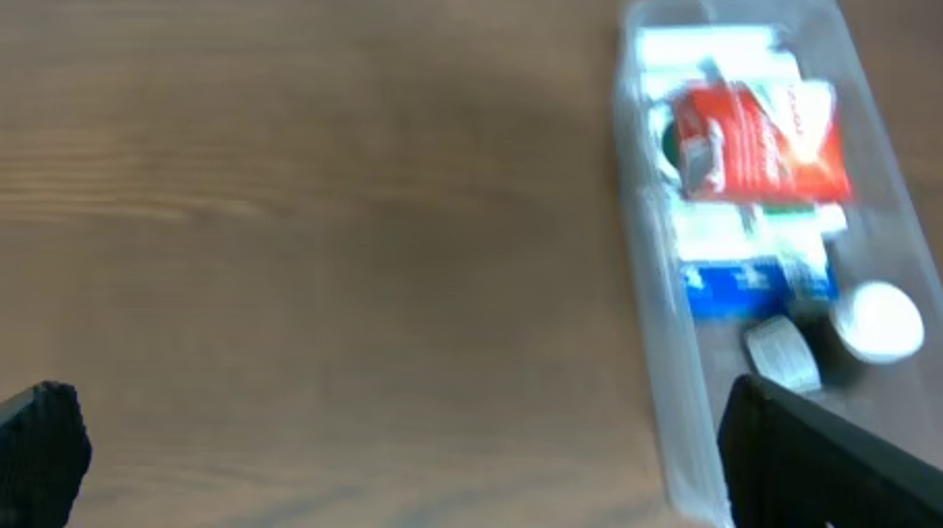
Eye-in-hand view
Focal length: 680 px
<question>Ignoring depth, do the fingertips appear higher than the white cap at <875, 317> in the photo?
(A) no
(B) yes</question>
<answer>(A)</answer>
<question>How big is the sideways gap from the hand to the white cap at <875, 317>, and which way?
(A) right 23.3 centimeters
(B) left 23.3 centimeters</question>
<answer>(A)</answer>
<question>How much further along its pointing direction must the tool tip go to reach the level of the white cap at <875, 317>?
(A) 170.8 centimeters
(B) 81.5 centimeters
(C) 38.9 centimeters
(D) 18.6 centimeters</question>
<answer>(D)</answer>
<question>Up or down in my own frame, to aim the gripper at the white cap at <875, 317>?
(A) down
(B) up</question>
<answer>(A)</answer>
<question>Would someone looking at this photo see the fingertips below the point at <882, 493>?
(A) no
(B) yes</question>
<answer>(A)</answer>
